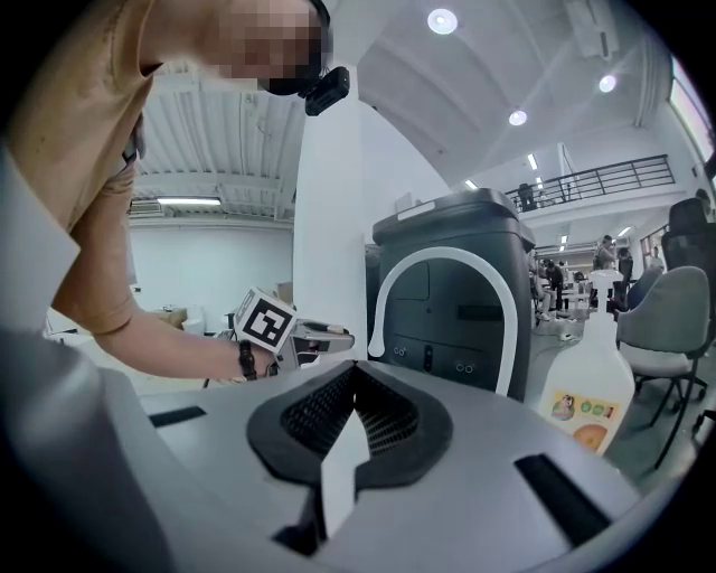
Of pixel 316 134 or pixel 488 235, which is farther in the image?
pixel 316 134

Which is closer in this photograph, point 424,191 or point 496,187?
point 424,191

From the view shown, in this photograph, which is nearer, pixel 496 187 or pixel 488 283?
pixel 488 283

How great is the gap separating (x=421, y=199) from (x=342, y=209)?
71.78 inches

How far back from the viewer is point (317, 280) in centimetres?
56.7

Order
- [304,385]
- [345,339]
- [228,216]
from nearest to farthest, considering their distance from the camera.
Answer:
[304,385]
[345,339]
[228,216]

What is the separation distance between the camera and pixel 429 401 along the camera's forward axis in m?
0.060

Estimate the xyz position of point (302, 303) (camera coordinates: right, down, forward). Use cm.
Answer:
(-20.2, 8.2, 59.6)

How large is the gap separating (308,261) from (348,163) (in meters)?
0.448

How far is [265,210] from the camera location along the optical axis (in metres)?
3.299

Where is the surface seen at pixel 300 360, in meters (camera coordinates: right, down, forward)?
(-0.091, 0.126, 0.245)

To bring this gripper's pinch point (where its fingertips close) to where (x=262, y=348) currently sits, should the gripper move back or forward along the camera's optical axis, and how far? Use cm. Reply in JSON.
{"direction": "forward", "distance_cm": 11.3}

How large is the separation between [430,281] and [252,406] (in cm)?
52.2

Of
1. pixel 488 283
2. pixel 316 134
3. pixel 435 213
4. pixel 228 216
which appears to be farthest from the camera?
pixel 228 216

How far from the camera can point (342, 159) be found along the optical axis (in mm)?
615

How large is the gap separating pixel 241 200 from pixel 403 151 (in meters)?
3.107

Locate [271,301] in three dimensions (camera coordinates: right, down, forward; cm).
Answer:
(-11.5, 2.7, 21.0)

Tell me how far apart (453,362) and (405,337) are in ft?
0.594

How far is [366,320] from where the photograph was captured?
2.096 ft

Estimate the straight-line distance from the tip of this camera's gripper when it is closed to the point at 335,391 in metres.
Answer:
0.025

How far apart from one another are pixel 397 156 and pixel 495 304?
2.513 meters

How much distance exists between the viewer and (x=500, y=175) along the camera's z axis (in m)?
3.548

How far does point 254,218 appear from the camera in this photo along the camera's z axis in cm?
334.4

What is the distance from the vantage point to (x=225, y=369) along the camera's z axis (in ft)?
0.641

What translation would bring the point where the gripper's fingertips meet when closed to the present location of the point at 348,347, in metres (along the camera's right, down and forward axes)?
(-0.010, 0.066, 0.186)

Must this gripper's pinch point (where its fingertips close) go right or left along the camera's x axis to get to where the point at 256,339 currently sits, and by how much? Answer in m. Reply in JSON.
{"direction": "left", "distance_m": 0.127}

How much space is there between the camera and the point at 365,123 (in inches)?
72.13
